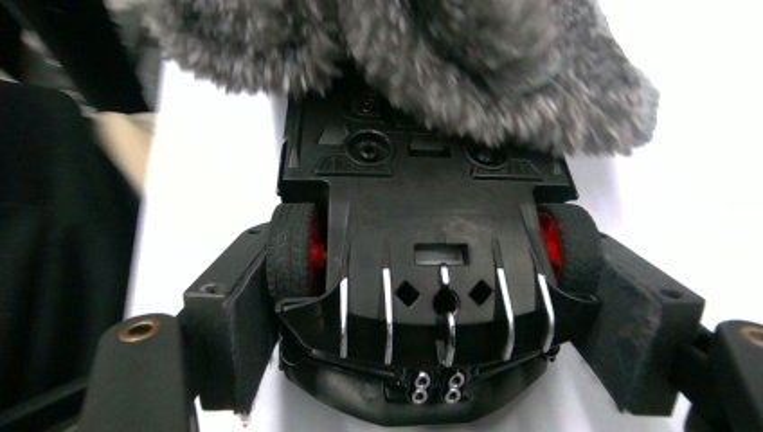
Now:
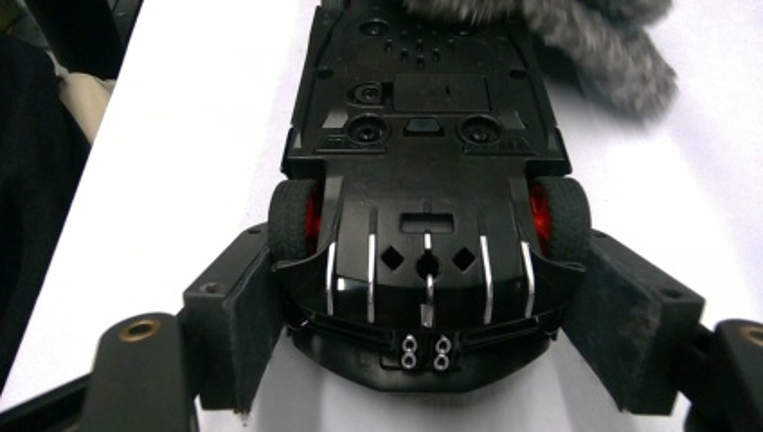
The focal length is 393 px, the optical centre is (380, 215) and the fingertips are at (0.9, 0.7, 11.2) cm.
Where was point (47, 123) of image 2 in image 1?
[94, 169]
